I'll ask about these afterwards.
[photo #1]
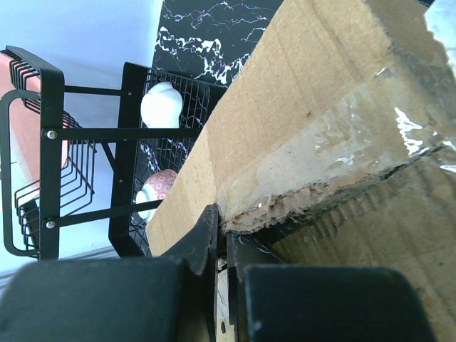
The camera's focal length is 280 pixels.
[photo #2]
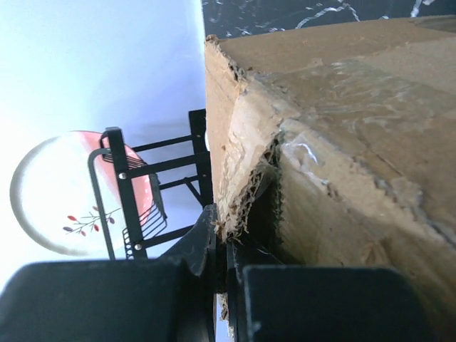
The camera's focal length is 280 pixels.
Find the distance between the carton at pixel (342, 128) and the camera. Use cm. 6.5 cm.
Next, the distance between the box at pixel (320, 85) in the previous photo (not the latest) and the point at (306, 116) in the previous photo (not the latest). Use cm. 1.0 cm.
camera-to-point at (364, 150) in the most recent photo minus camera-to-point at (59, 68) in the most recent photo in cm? -49.3 cm.
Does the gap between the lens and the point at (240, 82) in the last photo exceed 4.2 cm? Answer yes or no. Yes.
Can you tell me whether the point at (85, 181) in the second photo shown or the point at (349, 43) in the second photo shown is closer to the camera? The point at (349, 43) in the second photo shown.
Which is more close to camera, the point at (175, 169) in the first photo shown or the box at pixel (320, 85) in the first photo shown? The box at pixel (320, 85) in the first photo shown.
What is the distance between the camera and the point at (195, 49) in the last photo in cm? 65.1 cm.
